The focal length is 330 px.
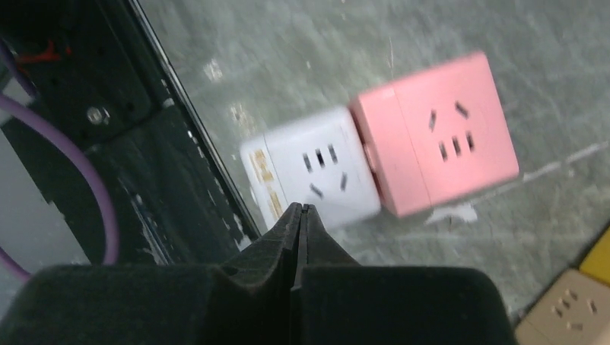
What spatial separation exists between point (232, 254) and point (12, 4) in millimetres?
191

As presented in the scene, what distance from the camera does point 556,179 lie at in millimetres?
195

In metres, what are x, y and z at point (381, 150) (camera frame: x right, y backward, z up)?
(0.034, -0.146, 0.010)

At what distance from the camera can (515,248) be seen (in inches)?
8.07

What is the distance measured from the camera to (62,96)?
0.742 feet

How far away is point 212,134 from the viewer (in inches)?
8.82

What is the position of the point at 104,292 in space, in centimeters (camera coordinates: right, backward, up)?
(-1.9, -3.2, -1.2)

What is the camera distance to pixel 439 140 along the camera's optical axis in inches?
5.58

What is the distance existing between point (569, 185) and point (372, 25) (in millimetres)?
155

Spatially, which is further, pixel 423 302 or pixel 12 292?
pixel 12 292

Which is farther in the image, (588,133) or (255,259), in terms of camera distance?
(588,133)

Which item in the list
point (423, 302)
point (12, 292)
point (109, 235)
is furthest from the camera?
point (12, 292)

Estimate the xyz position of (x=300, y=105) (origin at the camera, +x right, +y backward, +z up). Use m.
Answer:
(-0.003, -0.212, 0.043)

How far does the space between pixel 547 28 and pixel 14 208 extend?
0.380m

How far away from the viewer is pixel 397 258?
0.218 meters

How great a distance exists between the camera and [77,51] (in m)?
0.220

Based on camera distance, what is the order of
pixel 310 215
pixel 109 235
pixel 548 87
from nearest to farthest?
pixel 310 215 < pixel 548 87 < pixel 109 235

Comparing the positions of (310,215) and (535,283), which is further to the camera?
(535,283)

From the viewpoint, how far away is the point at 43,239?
9.92 inches

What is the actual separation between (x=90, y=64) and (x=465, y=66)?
228 millimetres

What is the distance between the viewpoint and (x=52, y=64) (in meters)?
0.224

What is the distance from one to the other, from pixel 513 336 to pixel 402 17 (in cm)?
20.1

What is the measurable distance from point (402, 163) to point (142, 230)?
0.620 ft
